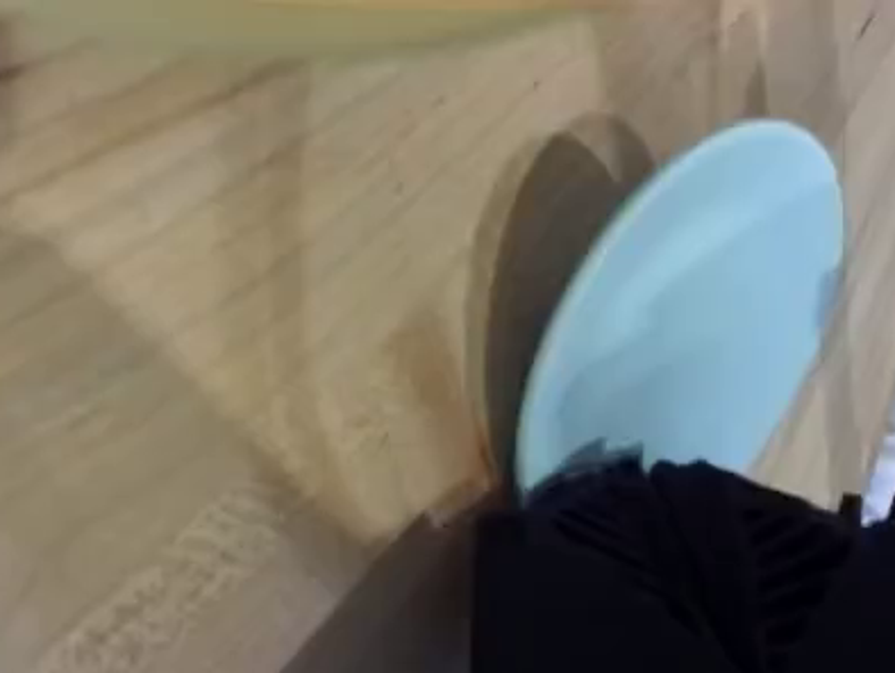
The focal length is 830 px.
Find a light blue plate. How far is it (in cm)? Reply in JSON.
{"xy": [691, 321], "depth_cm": 18.9}
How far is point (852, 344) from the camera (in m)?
0.520
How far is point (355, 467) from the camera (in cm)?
13.9
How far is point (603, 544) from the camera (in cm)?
16.2
